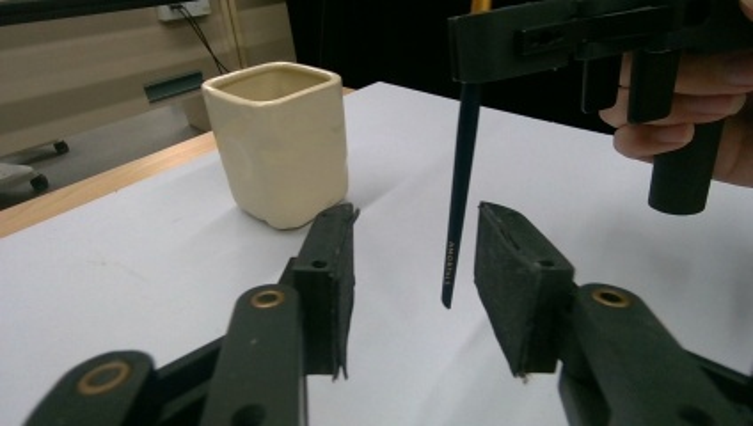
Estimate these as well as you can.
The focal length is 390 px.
For my lab report, what is the width of the cream square cup seen at (276, 110)? In inches, please.
4
The cream square cup seen at (276, 110) is how far from the camera? In inches, please.
10
